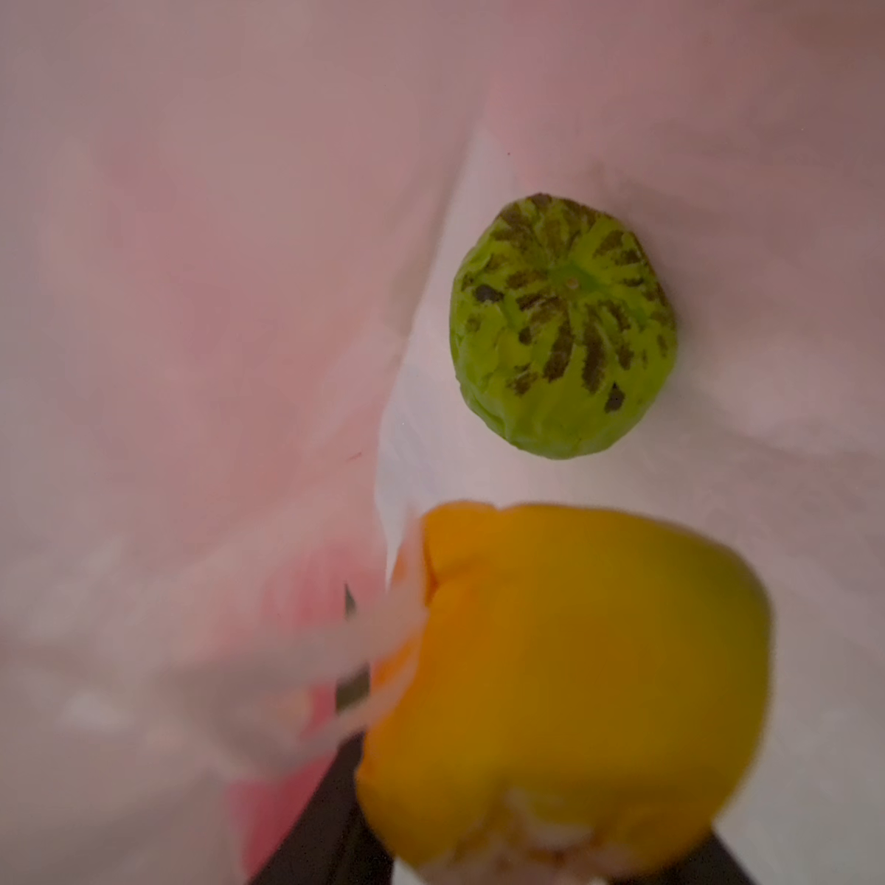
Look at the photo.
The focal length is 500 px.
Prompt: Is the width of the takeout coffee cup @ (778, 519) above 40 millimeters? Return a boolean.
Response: not found

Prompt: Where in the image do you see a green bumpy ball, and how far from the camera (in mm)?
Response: (563, 325), 120 millimeters

